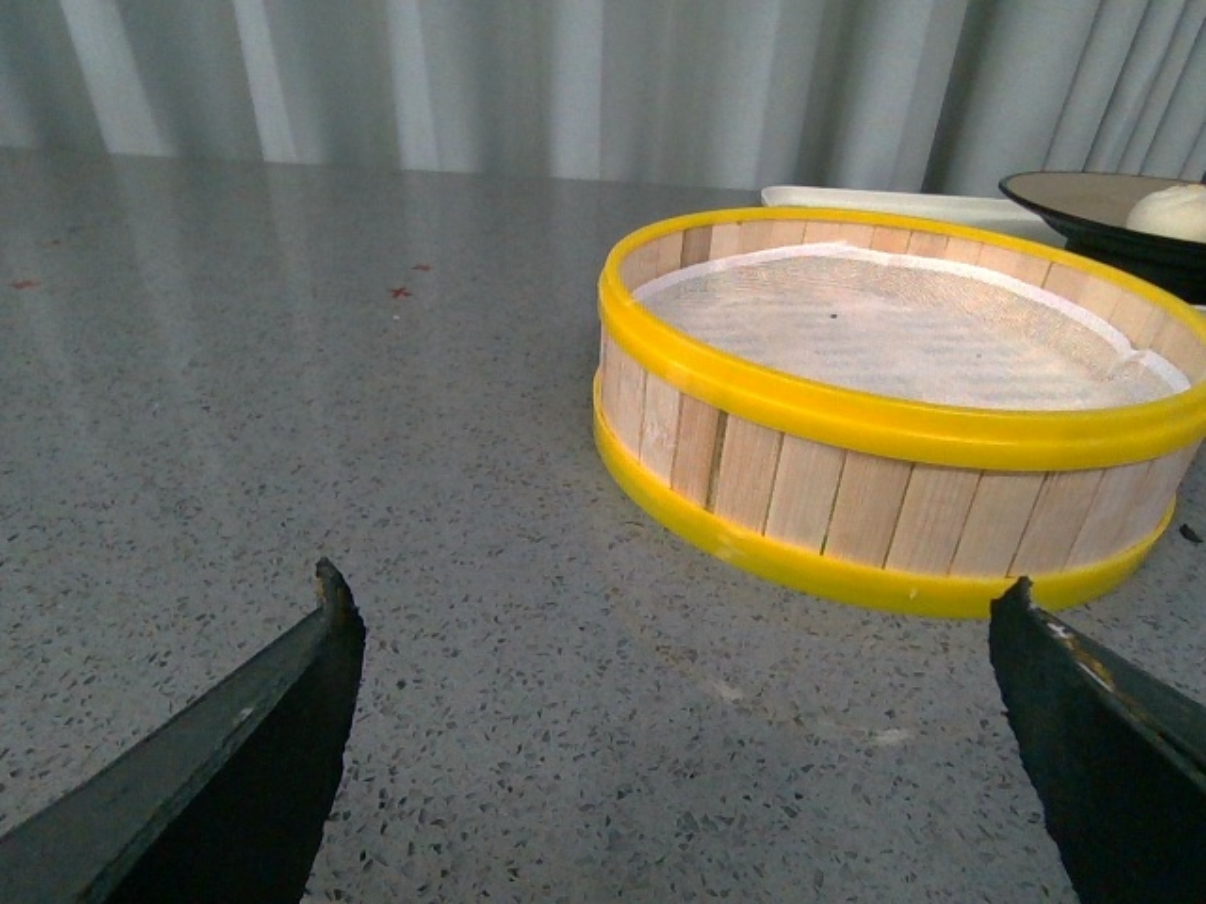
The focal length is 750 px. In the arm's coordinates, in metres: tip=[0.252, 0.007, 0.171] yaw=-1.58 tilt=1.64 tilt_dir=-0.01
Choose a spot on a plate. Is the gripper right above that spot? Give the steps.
Plate: at (1095, 236)
Spot straight below the gripper: below the picture
Error right in the picture ~ 0.243 m
Error up in the picture ~ 0.310 m
Picture right, in the arm's axes = (cos(yaw), sin(yaw)) = (cos(-1.58), sin(-1.58)) = (-0.009, -1.000)
Picture up, in the arm's axes = (-sin(yaw), cos(yaw)) = (1.000, -0.009)
Move = error right * picture right + error up * picture up = 0.243 * (-0.009, -1.000) + 0.310 * (1.000, -0.009) = (0.308, -0.246) m
New position = tip + move = (0.252, 0.007) + (0.308, -0.246) = (0.560, -0.239) m
Distance to move = sqrt(0.308**2 + (-0.246)**2) = 0.394 m
Lined up (within 0.02 m)? 0.394 >= 0.02, so no
